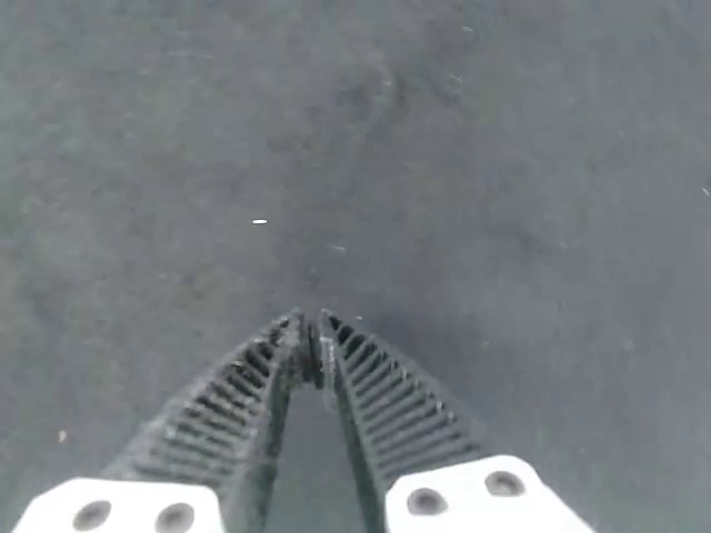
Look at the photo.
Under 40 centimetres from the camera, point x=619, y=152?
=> yep
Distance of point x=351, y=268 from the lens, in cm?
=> about 14.8 centimetres
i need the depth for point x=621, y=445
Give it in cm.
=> about 16.7 centimetres
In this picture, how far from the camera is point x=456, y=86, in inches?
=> about 6.0 inches
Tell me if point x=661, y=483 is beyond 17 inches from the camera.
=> nope
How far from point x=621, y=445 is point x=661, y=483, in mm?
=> about 22 millimetres
